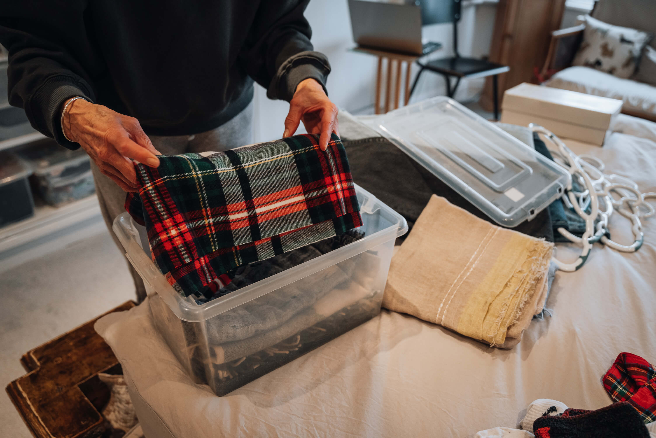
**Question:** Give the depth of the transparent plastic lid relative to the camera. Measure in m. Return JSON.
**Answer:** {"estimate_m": 1.115}

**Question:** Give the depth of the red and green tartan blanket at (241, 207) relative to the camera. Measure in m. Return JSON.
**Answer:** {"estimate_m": 0.743}

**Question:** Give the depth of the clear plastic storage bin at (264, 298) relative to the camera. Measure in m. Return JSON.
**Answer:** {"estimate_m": 0.751}

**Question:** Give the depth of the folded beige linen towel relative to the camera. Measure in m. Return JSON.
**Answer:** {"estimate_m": 0.910}

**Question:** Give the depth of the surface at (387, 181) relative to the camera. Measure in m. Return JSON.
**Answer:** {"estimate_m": 1.097}

